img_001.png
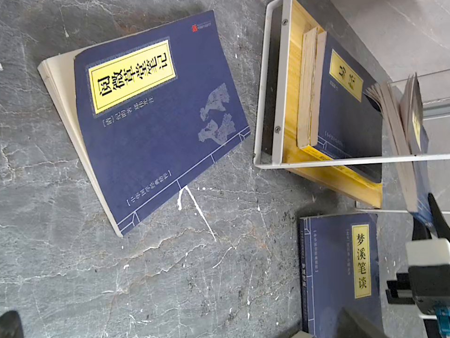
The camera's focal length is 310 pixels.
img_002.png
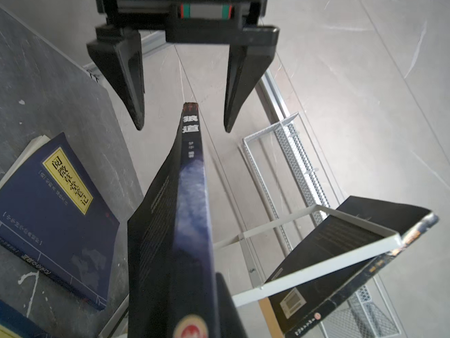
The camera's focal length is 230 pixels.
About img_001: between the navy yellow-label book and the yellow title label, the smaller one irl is the yellow title label.
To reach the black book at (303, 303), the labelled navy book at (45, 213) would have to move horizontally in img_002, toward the right.
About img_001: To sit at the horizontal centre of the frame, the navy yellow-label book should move right.
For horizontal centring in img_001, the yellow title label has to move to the right.
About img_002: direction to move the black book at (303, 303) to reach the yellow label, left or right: left
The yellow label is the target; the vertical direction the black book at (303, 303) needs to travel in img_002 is up.
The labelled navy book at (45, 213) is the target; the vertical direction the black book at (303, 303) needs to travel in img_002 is up.
